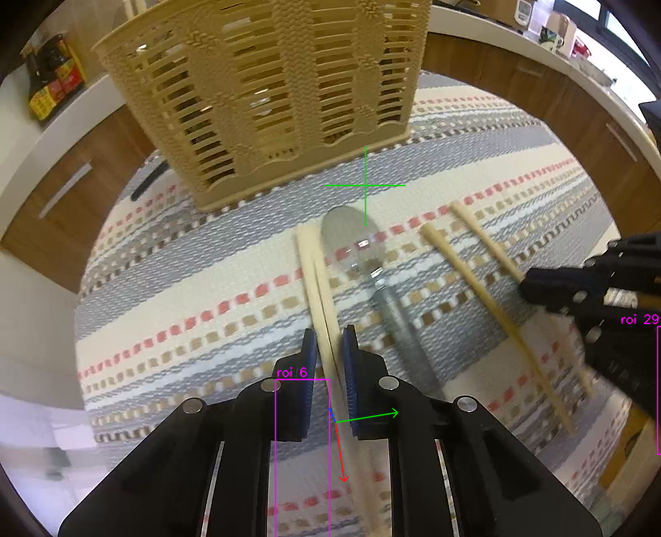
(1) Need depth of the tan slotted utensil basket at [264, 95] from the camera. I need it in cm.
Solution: 10.8 centimeters.
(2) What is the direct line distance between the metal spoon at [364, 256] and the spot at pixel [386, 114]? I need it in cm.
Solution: 10.8 centimeters.
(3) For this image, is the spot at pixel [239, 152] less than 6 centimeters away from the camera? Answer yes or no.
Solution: No.
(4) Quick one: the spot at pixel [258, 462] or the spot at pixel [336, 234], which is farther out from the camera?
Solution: The spot at pixel [336, 234].
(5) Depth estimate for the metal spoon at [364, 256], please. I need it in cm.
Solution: 14.7 centimeters.
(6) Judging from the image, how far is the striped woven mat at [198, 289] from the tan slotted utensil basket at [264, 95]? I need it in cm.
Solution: 12.2 centimeters.
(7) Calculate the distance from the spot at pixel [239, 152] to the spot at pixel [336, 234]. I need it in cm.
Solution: 8.0 centimeters.
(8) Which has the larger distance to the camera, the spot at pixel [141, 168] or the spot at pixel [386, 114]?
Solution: The spot at pixel [141, 168].
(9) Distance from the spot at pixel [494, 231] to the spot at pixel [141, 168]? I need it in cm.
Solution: 33.4 centimeters.
